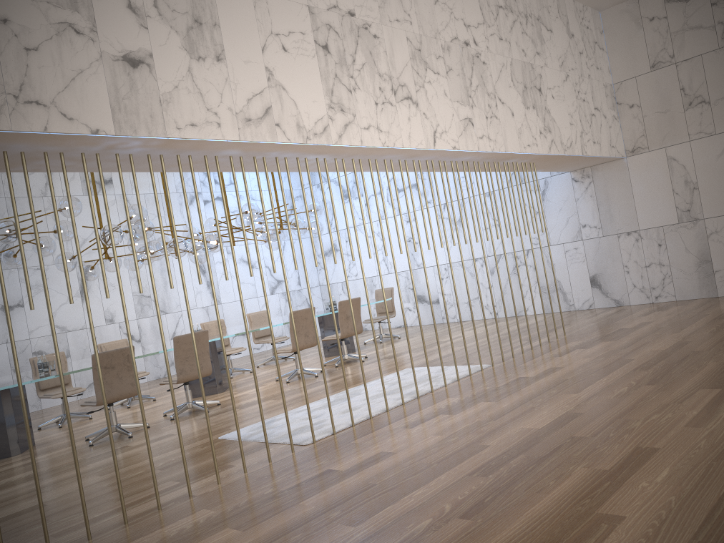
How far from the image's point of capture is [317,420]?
20.1 feet

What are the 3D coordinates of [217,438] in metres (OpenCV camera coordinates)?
(-1.41, 1.63, 6.21)

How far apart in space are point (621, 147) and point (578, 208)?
1303 millimetres

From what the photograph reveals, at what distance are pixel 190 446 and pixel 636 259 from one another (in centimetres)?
810

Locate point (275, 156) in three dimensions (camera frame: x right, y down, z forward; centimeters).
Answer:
(-77, -103, 565)

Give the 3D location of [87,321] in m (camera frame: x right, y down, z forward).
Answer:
(-5.11, 0.93, 11.80)

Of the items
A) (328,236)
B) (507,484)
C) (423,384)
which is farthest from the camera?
(328,236)

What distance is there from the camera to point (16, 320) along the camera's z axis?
10.9 m

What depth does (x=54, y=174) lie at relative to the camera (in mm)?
11715

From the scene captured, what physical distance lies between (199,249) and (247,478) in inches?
188

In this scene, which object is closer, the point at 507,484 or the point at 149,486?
the point at 507,484

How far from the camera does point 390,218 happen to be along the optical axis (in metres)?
14.3

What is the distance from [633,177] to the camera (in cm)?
1065

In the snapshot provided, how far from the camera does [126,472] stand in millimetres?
5486

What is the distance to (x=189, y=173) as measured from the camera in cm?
1383

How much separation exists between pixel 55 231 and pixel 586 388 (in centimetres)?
675

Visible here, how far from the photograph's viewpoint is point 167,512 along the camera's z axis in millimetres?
4201

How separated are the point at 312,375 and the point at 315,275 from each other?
7072 mm

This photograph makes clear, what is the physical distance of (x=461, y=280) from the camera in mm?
13236

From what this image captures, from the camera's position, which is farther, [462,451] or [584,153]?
[584,153]

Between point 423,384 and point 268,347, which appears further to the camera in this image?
point 268,347

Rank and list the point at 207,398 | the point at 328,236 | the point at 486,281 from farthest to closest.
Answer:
the point at 328,236 > the point at 486,281 > the point at 207,398

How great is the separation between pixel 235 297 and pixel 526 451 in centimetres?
1085
